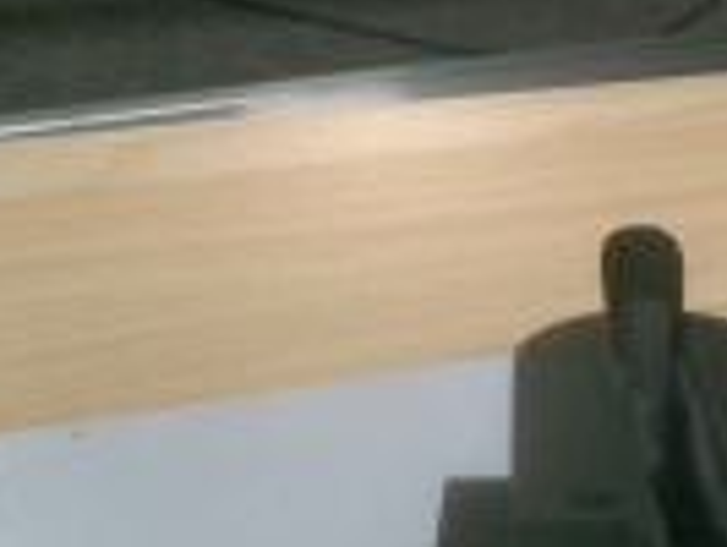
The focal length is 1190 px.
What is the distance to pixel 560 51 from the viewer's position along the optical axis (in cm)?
133.8

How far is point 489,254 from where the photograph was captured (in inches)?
12.62

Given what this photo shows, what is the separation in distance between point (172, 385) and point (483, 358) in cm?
7.4

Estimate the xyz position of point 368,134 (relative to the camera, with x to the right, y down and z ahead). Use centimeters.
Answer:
(0.3, -3.9, 34.3)

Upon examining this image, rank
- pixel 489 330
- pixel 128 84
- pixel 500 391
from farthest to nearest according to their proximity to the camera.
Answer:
pixel 128 84 > pixel 489 330 > pixel 500 391

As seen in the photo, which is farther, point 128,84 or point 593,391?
point 128,84

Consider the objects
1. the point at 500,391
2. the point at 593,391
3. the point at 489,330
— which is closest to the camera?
the point at 593,391

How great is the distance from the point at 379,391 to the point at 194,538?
2.07 inches

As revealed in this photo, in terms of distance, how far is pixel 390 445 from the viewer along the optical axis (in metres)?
0.26

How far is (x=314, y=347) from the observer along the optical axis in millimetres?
298

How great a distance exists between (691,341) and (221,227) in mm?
216

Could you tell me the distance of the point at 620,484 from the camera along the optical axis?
0.08 metres

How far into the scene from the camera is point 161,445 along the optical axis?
253mm

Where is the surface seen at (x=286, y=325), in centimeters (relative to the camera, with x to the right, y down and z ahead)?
(-1.8, 1.3, 30.1)

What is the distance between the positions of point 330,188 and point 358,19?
1.03m

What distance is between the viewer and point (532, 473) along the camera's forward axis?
3.32 inches

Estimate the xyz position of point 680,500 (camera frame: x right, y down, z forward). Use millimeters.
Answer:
(25, 18, 92)

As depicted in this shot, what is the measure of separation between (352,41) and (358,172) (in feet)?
3.28

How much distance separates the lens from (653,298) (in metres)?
0.13

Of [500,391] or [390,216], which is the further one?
[390,216]

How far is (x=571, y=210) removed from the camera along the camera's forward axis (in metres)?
0.33

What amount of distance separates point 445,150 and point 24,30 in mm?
1007
